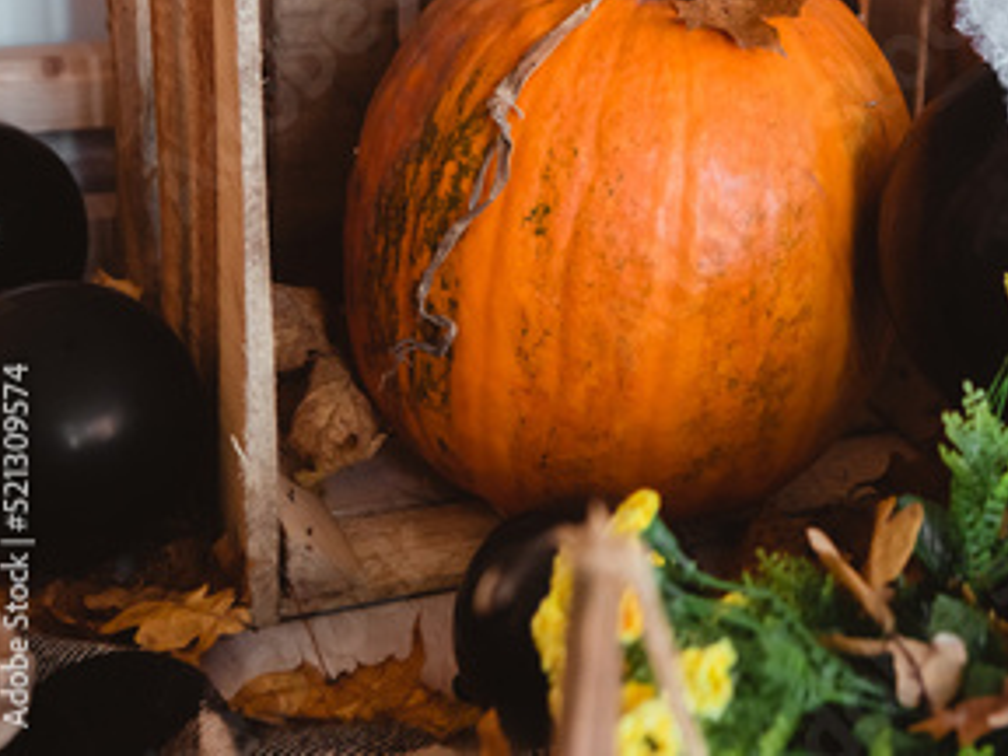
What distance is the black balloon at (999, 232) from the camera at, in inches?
60.2 in

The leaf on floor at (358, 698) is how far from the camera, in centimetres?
145.5 cm

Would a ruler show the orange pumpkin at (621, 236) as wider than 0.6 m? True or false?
false

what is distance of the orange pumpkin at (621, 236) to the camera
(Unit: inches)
60.2 in

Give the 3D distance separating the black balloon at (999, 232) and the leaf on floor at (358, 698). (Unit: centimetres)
42.2 cm

